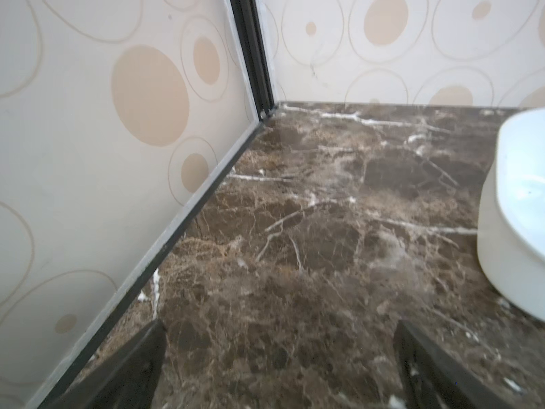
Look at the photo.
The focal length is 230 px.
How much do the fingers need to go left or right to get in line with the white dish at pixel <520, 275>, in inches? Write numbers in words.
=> six inches to the right
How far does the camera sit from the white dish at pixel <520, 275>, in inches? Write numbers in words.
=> six inches
